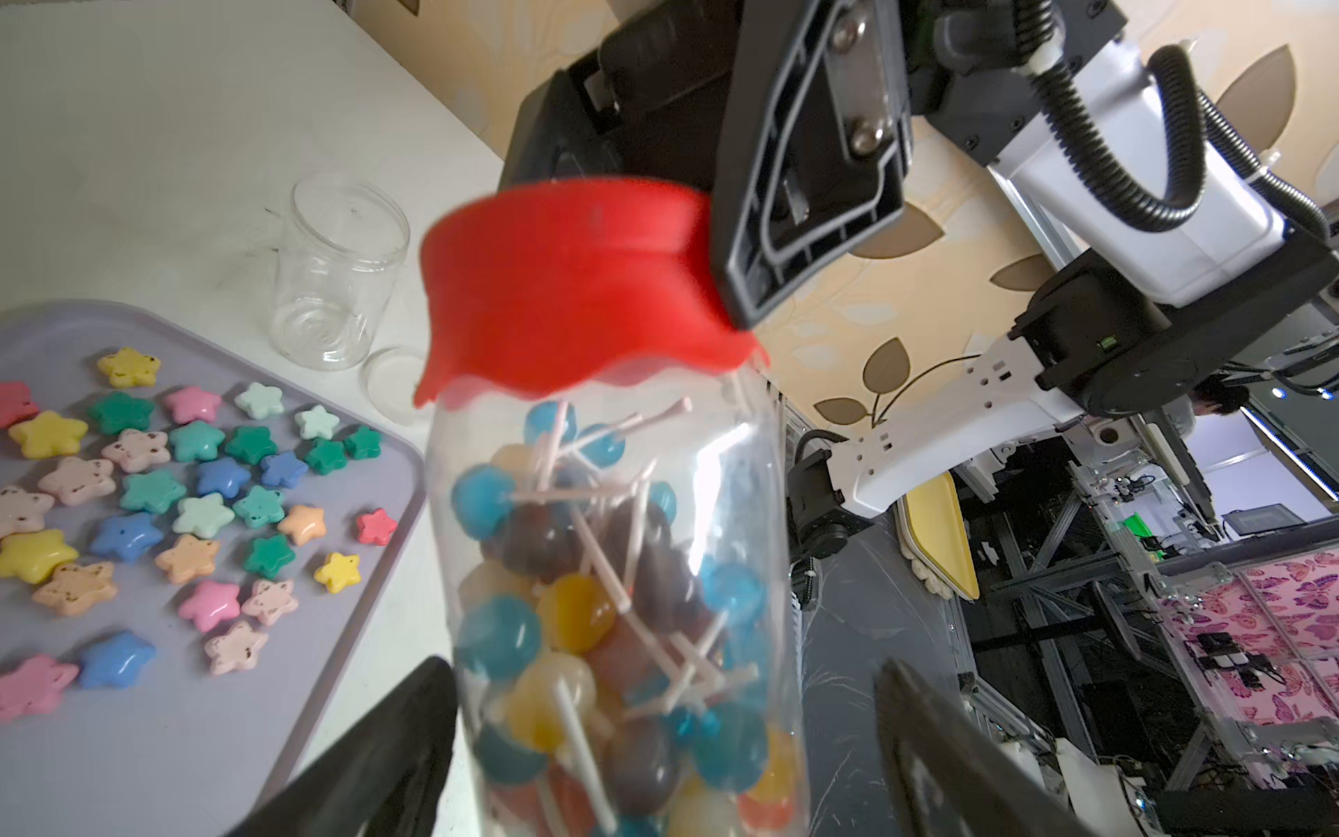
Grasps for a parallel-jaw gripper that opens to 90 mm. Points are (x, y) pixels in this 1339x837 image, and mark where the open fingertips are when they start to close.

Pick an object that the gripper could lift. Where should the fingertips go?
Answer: [[371, 478], [375, 585]]

